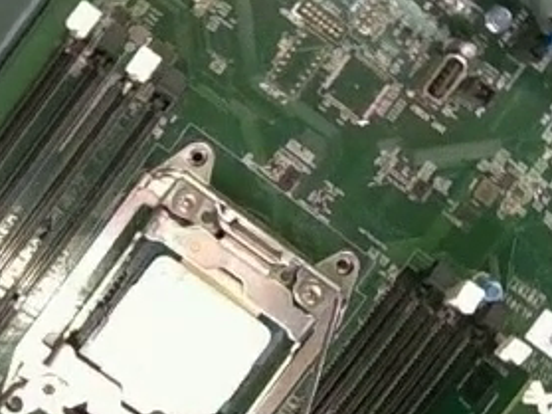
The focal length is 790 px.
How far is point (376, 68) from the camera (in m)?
0.239
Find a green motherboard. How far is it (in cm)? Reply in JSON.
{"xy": [382, 84], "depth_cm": 24.0}
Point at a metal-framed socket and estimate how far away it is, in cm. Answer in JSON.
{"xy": [303, 292], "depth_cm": 23.6}
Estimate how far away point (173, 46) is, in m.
0.237
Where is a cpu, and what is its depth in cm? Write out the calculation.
Pixel: (175, 331)
Edge pixels: (119, 301), (233, 393)
Size in pixels = √((233 − 119)² + (393 − 301)²) = 146 px
Real size ≈ 4.5 cm
Depth = focal length × real size / size in pixels = 790 × 4.5 / 146 = 24.3 cm
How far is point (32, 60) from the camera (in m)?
0.235
